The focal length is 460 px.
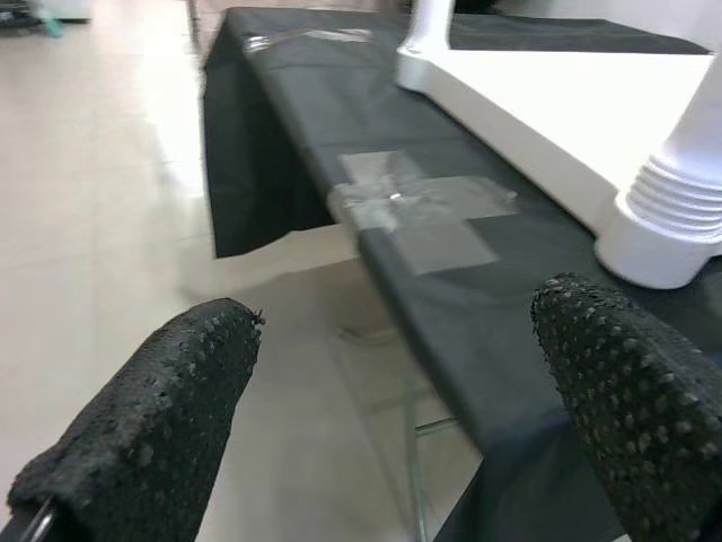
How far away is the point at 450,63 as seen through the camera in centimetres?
46.3

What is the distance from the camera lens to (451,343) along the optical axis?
207 millimetres

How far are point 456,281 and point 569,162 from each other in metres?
0.147

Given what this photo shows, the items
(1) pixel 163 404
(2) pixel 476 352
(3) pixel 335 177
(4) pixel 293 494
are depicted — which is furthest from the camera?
(4) pixel 293 494

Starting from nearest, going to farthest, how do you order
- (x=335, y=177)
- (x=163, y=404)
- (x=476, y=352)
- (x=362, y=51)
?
(x=163, y=404)
(x=476, y=352)
(x=335, y=177)
(x=362, y=51)

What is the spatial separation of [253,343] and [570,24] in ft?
3.418

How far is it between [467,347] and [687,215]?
131 mm

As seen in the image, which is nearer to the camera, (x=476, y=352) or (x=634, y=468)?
(x=634, y=468)

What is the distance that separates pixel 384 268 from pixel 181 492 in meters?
0.195

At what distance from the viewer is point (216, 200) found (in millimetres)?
964

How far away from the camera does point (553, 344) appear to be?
0.304ft

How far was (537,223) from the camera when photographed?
0.298m

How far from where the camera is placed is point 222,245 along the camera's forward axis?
3.440ft

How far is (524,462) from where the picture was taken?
18.4cm

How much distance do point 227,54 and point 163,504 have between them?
2.757 ft

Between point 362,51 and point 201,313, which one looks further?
point 362,51

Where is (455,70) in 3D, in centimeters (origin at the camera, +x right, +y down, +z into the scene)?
(8.5, -19.4, 45.0)

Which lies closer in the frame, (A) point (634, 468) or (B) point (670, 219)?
(A) point (634, 468)

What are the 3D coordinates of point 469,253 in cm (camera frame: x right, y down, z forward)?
(5.7, -0.9, 26.1)

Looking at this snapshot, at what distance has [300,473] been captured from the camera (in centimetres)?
85.1

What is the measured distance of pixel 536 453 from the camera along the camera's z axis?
0.601 feet

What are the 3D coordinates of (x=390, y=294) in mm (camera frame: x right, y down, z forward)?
(12, 13, 245)

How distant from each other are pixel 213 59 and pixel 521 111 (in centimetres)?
62.5
